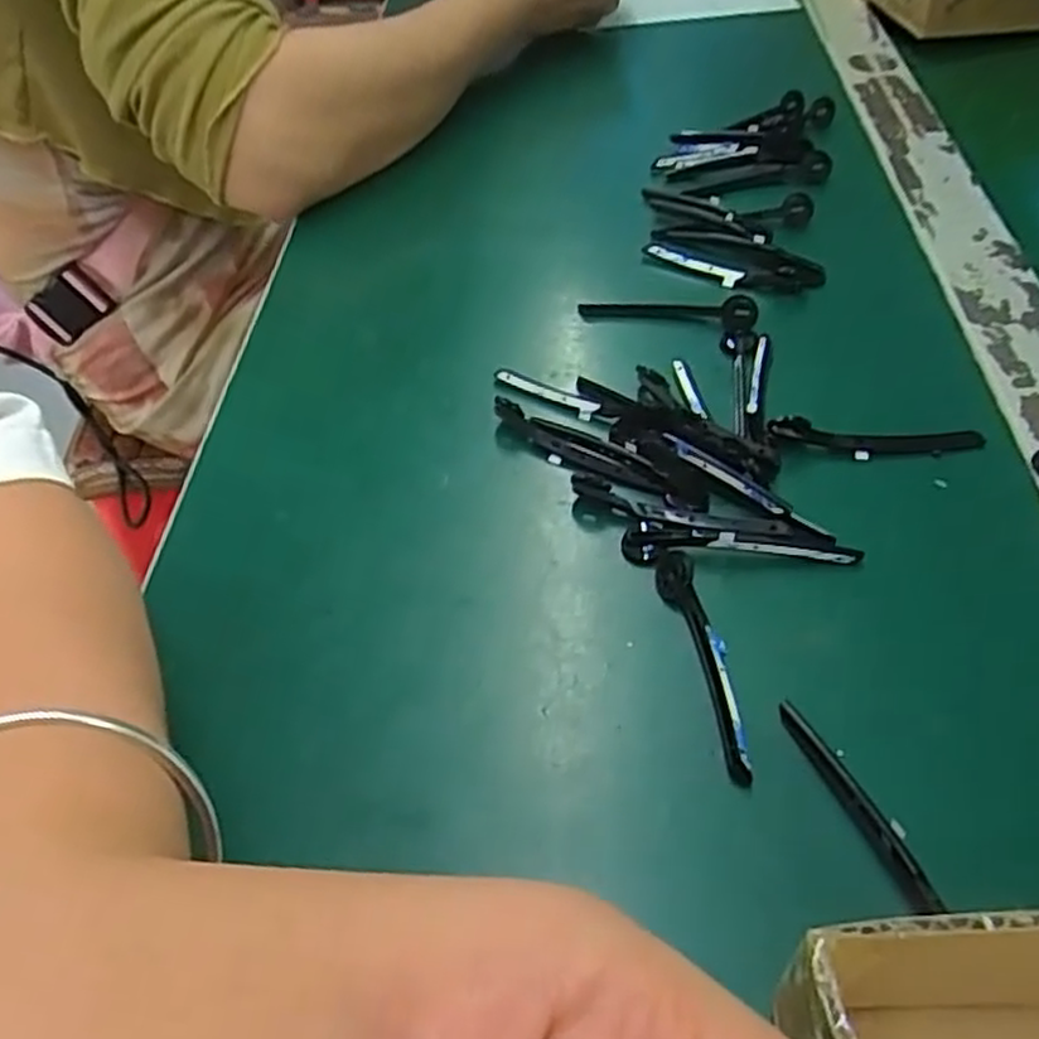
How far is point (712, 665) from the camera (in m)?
0.251
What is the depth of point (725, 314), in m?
0.359
